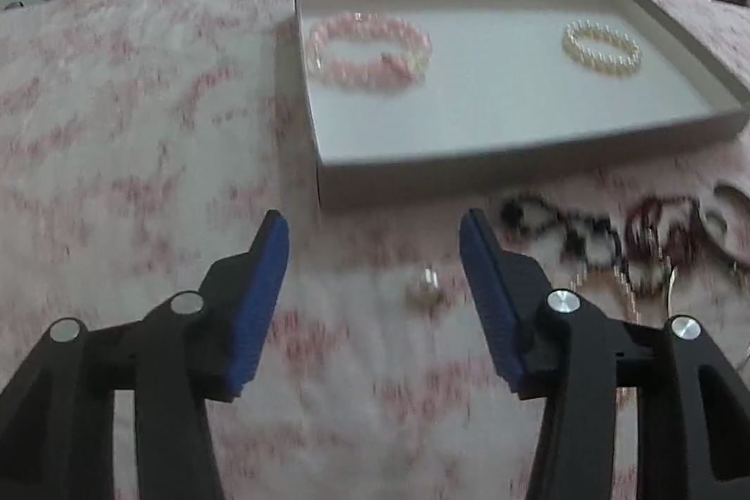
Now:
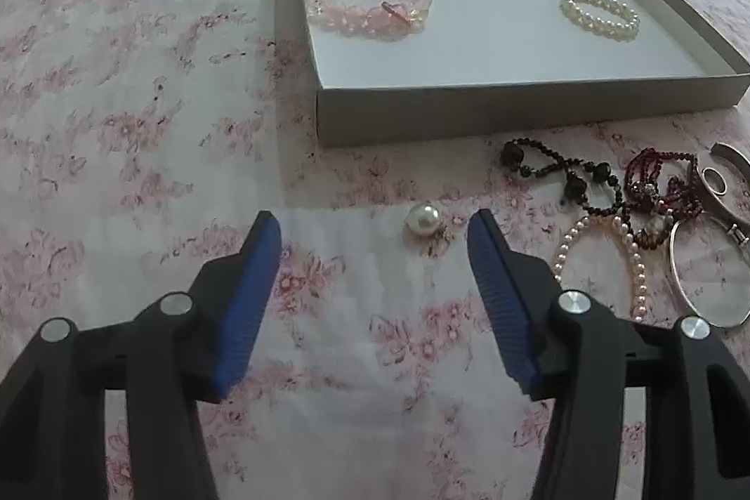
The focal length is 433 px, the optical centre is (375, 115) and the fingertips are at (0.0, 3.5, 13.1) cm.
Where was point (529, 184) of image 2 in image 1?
[529, 241]
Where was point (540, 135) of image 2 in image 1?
[540, 187]
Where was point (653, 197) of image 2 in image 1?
[652, 246]
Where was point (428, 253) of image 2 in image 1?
[428, 315]
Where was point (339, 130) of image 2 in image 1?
[340, 198]
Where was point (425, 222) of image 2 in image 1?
[426, 288]
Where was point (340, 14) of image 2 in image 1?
[339, 68]
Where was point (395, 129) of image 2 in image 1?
[395, 194]
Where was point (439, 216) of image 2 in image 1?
[440, 281]
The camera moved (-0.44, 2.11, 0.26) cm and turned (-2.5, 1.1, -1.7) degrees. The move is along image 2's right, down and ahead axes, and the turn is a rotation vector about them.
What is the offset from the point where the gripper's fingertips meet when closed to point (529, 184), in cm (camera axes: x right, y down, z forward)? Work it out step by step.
Match in image 1: (529, 241)
Lens distortion: too large to triangulate
Depth ≈ 19.0 cm
Right of the camera ≈ 7.2 cm
Down from the camera ≈ 3.2 cm
From the fingertips = (right, down, depth) - fingertips = (7.2, 3.2, 19.0) - (0.0, 3.5, 13.1) = (7.2, -0.3, 5.9) cm
Between the fingers? no
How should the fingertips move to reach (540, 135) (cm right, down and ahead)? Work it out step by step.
Match in image 1: (540, 187)
Lens distortion: too large to triangulate
Depth ≈ 21.2 cm
Right of the camera ≈ 8.5 cm
Down from the camera ≈ 1.0 cm
From the fingertips = (right, down, depth) - fingertips = (8.5, 1.0, 21.2) - (0.0, 3.5, 13.1) = (8.5, -2.5, 8.1) cm
Between the fingers? no
